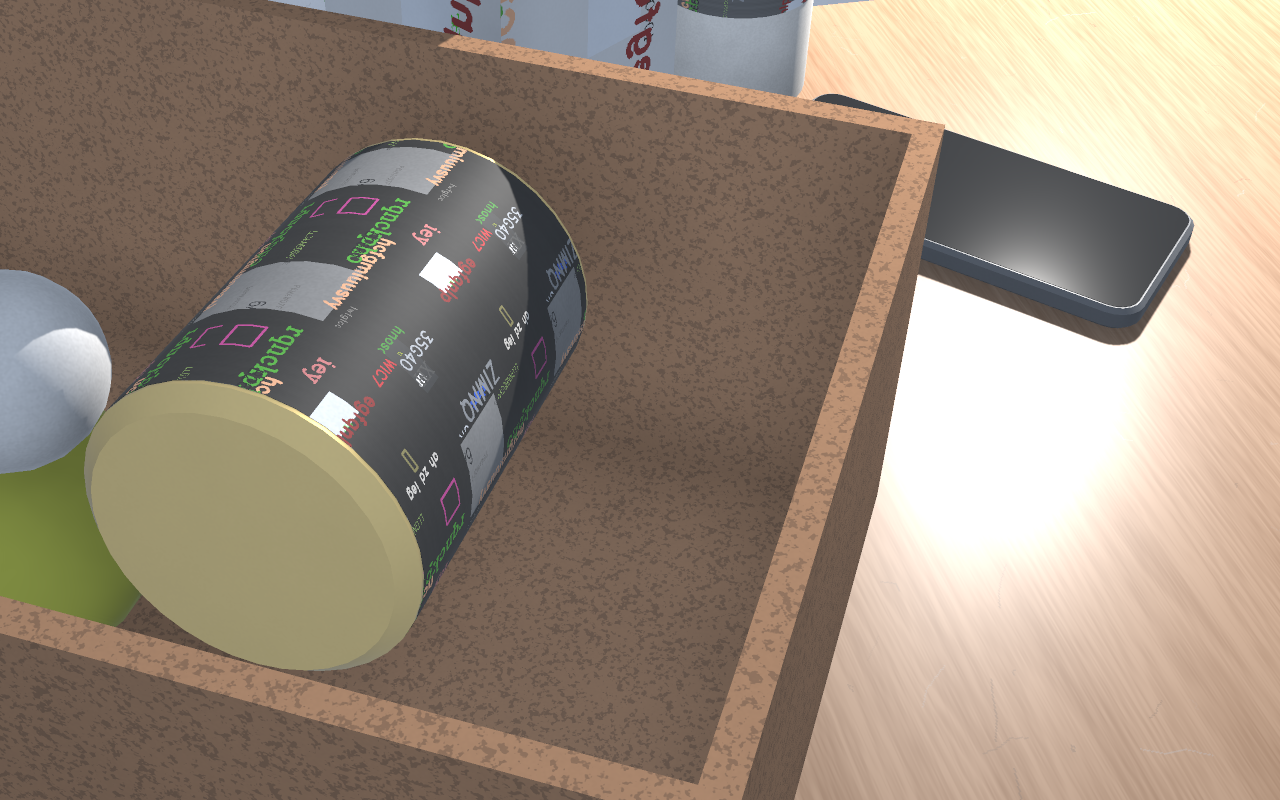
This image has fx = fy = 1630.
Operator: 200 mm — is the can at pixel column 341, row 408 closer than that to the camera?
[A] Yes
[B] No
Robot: B
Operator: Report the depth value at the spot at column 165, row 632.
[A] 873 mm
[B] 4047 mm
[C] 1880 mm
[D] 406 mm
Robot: D
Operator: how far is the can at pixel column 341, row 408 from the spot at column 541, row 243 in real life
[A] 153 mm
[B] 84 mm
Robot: B
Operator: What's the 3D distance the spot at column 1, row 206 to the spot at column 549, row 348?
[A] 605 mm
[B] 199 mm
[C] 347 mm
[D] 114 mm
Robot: B
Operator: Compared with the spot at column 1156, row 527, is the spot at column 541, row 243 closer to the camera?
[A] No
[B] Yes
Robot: B
